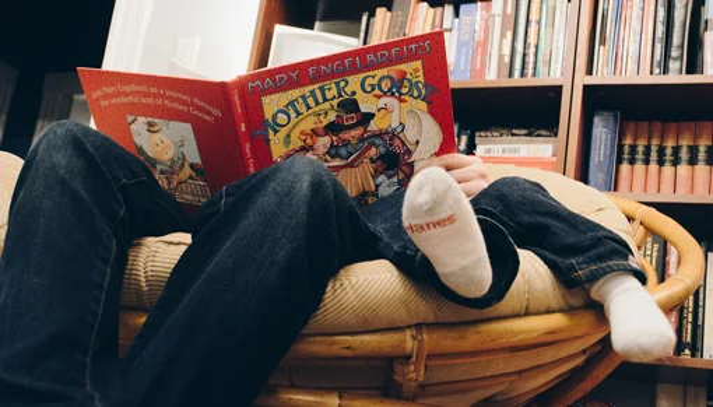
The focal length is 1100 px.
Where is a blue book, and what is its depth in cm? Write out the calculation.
Position in the image: (603, 150)
Opposite edges: (599, 189), (607, 111)
Size in pixels = √((607 - 599)² + (189 - 111)²) = 78 px
Real size ≈ 22.5 cm
Distance = focal length × real size / size in pixels = 1100 × 22.5 / 78 = 317.3 cm
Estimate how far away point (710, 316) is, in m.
2.910
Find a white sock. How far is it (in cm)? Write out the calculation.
Position in the image: (448, 232)
Opposite edges: (418, 174), (478, 295)
Size in pixels = √((478 - 418)² + (295 - 174)²) = 135 px
Real size ≈ 21.4 cm
Distance = focal length × real size / size in pixels = 1100 × 21.4 / 135 = 174.4 cm
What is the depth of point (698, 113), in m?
3.172
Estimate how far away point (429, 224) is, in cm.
172.1
